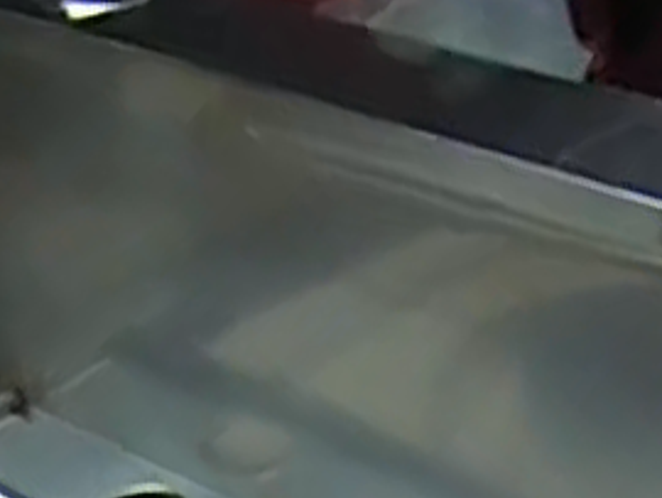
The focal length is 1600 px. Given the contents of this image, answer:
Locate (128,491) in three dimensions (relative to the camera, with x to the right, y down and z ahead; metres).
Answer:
(-0.105, 0.127, 0.855)

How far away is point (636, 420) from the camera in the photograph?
2.754 feet

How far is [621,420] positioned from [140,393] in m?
0.282

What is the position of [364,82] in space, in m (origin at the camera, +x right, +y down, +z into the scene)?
(0.012, -0.062, 0.599)

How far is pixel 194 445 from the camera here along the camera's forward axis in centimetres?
90.6

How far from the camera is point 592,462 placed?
85.2cm

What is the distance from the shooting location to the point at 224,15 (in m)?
0.661

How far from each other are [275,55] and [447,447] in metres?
0.341

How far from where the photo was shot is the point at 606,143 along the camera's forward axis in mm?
542

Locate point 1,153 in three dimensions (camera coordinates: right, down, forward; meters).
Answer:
(-0.170, -0.049, 0.856)

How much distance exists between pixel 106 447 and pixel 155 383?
2.69 inches

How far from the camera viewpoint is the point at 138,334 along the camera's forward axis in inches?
38.33

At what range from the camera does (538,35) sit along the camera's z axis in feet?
3.875

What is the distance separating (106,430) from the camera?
91.0cm

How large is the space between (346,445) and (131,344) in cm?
15.3

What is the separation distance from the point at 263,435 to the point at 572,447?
0.580ft

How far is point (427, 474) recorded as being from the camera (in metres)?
0.883

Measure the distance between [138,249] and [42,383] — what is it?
0.326 ft
